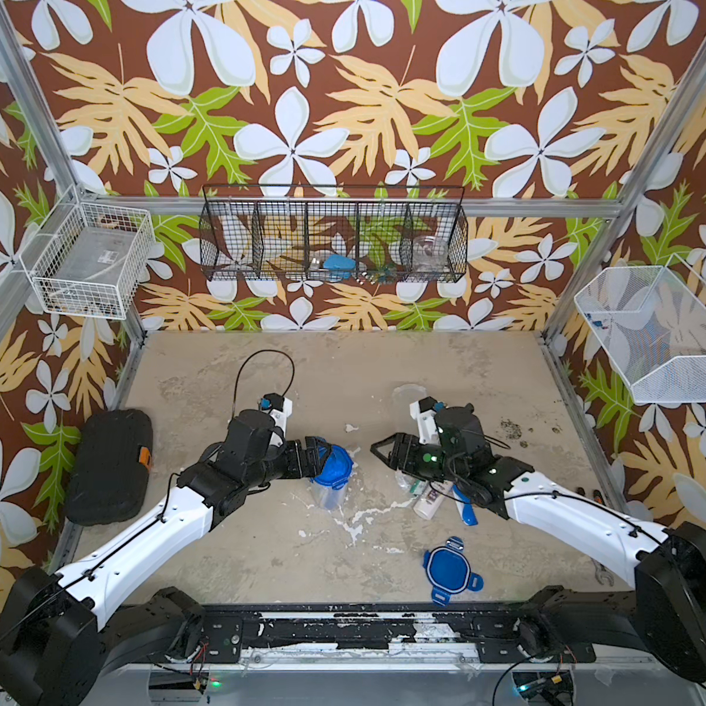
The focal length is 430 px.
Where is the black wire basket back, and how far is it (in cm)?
(279, 232), 101.6 cm
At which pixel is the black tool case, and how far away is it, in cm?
(112, 465), 90.0 cm
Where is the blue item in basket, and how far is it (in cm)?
(339, 264), 96.0 cm
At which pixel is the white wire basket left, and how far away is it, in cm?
(87, 259), 86.8 cm
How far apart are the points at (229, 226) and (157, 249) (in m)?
0.212
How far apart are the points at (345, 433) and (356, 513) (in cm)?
19.4
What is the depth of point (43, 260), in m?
0.794
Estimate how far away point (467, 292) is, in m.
1.163
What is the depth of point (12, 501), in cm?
75.4
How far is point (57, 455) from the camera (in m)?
0.904
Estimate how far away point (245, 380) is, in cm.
114.1
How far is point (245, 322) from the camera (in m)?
1.252
